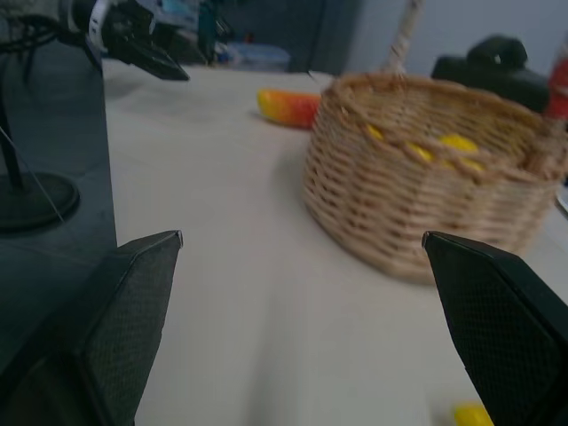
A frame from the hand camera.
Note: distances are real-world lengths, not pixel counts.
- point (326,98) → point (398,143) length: 0.080 m.
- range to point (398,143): 0.215 m.
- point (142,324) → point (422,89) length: 0.361 m.
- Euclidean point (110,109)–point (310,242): 0.304 m.
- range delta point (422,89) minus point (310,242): 0.071 m.
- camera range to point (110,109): 0.418 m.
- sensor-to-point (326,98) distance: 0.270 m.
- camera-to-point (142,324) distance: 0.073 m.
